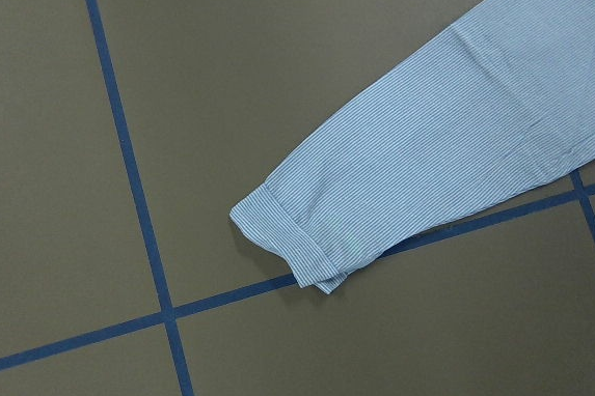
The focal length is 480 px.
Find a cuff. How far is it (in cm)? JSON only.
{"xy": [259, 216], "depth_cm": 43.7}
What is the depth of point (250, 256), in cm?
43.7
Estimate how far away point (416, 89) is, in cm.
46.7
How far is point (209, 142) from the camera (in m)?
0.451
